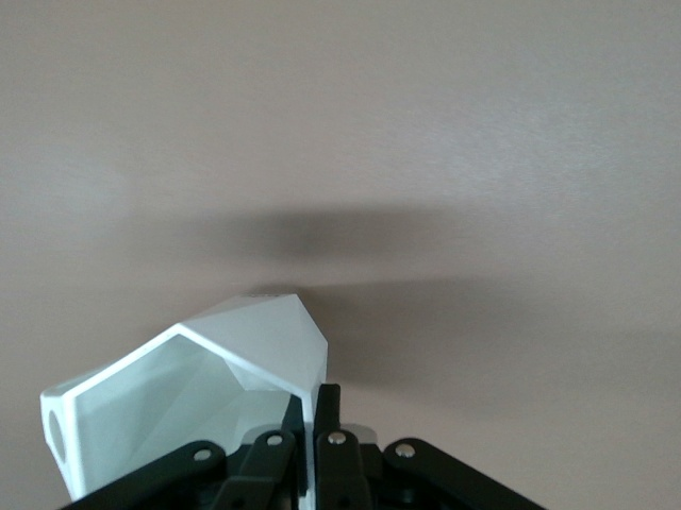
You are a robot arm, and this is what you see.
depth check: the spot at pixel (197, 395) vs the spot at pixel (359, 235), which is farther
spot at pixel (359, 235)

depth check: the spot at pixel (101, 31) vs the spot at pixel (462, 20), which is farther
spot at pixel (101, 31)

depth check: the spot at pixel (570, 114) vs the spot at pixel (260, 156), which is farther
spot at pixel (260, 156)

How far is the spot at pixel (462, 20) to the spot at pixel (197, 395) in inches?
8.8

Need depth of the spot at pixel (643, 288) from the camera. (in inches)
8.2

